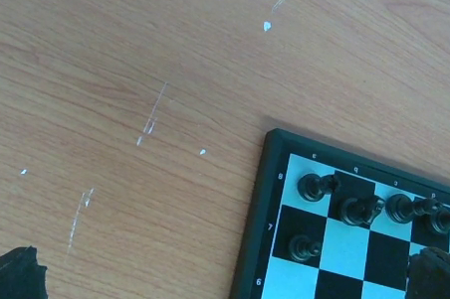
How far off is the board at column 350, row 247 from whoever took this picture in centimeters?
24.3

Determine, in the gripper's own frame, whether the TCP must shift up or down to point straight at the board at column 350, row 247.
down

